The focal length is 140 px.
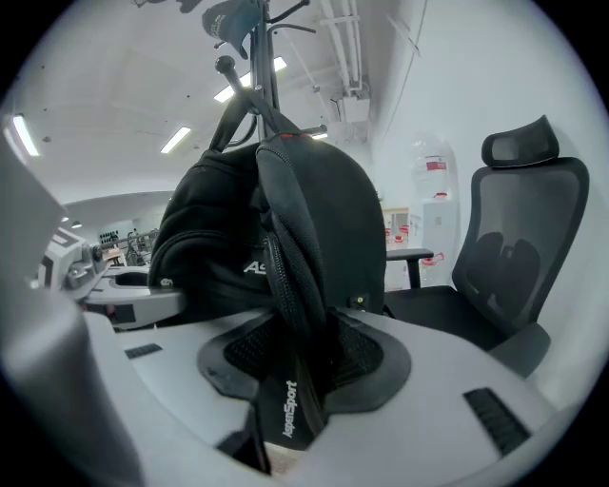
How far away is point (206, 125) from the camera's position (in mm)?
2713

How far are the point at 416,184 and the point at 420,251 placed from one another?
0.676 metres

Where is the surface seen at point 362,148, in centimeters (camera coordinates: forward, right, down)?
(406.2, 187.8, -296.8)

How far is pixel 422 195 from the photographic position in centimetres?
88.1

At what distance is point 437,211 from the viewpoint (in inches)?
29.83

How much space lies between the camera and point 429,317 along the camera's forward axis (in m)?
0.401

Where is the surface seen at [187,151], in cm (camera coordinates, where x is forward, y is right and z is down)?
(345.2, -376.5, -284.7)

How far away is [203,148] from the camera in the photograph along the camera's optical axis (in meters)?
3.550

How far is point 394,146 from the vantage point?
182.5 cm

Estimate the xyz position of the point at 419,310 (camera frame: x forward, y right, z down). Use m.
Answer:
(0.444, 0.451, 0.280)

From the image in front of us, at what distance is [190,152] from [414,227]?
5.924 meters

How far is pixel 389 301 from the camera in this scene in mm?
536

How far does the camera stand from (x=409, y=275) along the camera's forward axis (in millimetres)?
585

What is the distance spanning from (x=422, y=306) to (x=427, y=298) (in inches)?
2.85

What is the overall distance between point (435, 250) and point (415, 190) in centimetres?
48.7

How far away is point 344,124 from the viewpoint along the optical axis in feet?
10.485
